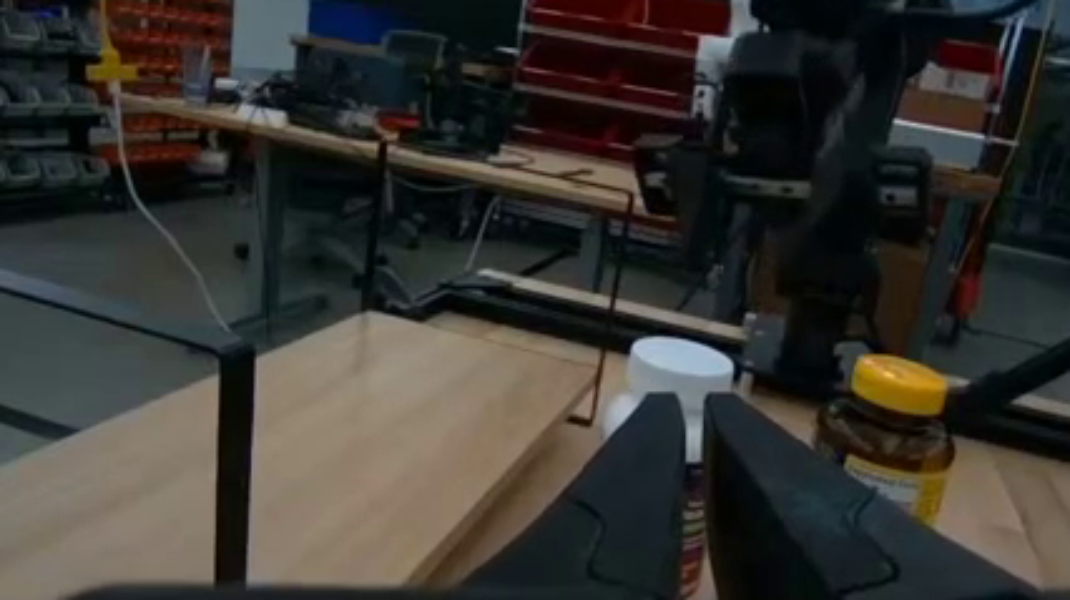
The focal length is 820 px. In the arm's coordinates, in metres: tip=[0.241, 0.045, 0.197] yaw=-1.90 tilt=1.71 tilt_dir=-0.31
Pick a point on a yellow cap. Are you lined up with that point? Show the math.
Yellow cap: at (900, 385)
Going straight down, the gripper lands: below the image
Error right in the image ~ 0.140 m
Error up in the image ~ 0.284 m
Image right, in the arm's axes = (cos(yaw), sin(yaw)) = (cos(-1.90), sin(-1.90)) = (-0.323, -0.946)
Image up, in the arm's axes = (-sin(yaw), cos(yaw)) = (0.946, -0.323)
Move = error right * image right + error up * image up = 0.140 * (-0.323, -0.946) + 0.284 * (0.946, -0.323) = (0.223, -0.224) m
New position = tip + move = (0.241, 0.045) + (0.223, -0.224) = (0.464, -0.179) m
Distance to move = sqrt(0.223**2 + (-0.224)**2) = 0.316 m
Lined up (within 0.02 m)? 0.316 >= 0.02, so no
